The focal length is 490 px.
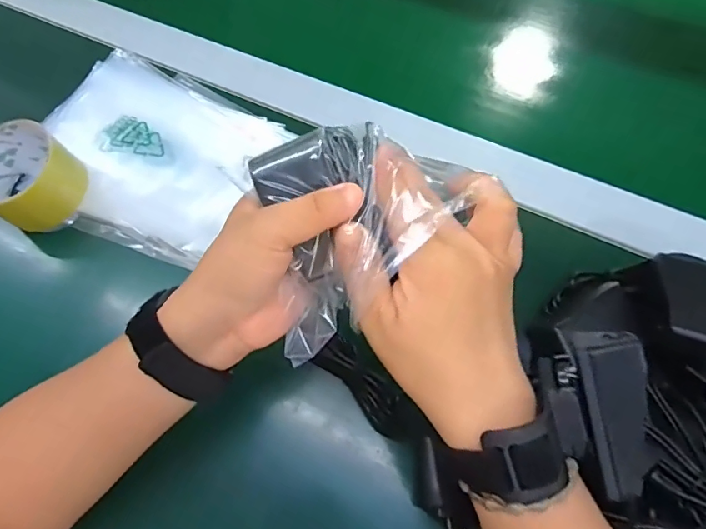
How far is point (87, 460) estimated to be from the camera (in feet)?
0.889

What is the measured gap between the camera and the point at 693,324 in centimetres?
34.4

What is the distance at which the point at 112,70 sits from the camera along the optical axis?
46.0cm

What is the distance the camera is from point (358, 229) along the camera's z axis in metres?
0.243

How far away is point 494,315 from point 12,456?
27.1 cm

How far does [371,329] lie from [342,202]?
6.4 centimetres

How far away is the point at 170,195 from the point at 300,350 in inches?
8.75

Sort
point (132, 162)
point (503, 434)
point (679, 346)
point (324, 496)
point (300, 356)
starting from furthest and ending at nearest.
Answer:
point (132, 162)
point (324, 496)
point (679, 346)
point (300, 356)
point (503, 434)

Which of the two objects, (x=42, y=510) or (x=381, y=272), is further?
(x=42, y=510)

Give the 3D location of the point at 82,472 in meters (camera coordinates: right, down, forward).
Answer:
(-0.156, 0.119, 0.274)

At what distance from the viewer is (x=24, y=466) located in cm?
25.8

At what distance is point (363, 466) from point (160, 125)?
34.4 cm

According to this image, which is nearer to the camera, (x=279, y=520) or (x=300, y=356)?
(x=300, y=356)

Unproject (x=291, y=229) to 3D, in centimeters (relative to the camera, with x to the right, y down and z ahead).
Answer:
(-3.1, -1.8, 23.8)

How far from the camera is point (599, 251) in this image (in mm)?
445

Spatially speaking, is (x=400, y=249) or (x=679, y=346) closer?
(x=400, y=249)

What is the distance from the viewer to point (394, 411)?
1.159 ft

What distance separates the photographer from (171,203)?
410 mm

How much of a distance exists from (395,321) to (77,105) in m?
0.411

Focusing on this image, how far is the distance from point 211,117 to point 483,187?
28.9 cm

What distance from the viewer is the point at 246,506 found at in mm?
375

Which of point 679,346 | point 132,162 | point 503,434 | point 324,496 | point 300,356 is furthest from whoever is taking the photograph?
point 132,162

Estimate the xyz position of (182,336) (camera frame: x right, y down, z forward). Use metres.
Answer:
(-0.088, 0.036, 0.245)
